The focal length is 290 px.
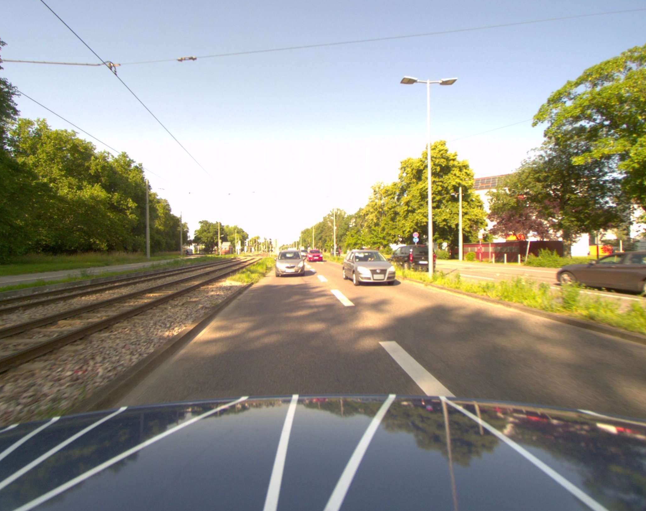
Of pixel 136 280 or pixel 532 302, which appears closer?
pixel 532 302

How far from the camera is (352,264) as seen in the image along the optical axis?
43.5 ft

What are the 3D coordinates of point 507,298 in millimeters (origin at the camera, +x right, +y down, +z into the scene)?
(4616, 1094, 7753)

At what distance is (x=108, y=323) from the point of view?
6.05 meters

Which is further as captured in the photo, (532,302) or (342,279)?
(342,279)

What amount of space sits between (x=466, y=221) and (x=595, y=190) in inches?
714

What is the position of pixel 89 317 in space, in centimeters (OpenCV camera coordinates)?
(-581, 153, 658)

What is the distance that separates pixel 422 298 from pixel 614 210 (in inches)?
858

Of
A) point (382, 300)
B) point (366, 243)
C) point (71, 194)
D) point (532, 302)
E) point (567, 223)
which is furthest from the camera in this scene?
point (366, 243)

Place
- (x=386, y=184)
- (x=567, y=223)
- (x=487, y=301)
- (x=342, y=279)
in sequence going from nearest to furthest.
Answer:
1. (x=487, y=301)
2. (x=342, y=279)
3. (x=567, y=223)
4. (x=386, y=184)

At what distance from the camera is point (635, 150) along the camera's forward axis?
1529 cm

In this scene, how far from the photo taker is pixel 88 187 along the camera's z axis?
141 feet

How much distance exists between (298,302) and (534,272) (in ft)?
61.5

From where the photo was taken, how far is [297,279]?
16640 mm

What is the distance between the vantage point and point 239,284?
12575 millimetres

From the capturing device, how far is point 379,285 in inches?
525

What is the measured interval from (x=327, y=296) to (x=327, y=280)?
544 cm

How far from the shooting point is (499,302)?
820cm

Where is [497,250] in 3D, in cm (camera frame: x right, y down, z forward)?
(2000, -59, 3547)

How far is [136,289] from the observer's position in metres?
11.2

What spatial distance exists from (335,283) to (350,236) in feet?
220

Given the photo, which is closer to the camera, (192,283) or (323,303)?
(323,303)

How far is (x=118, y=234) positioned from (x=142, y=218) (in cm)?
1198
